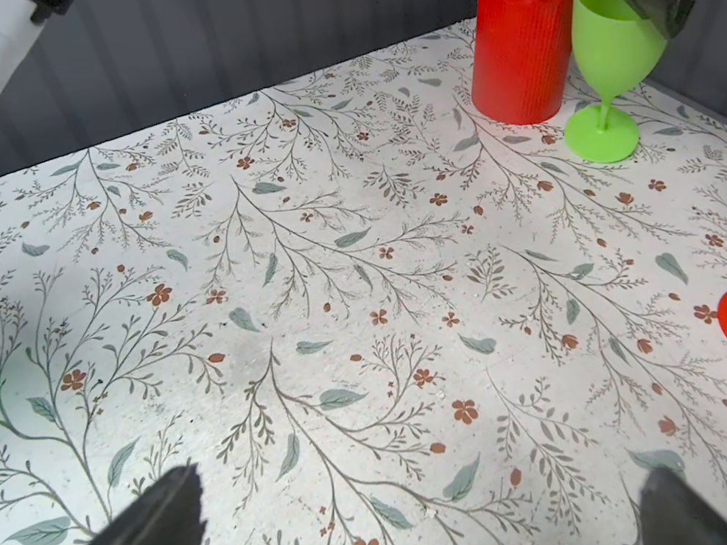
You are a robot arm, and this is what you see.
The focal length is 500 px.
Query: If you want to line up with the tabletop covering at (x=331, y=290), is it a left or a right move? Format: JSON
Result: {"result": "left"}
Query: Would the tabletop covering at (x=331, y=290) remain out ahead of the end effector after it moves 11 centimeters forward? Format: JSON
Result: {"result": true}
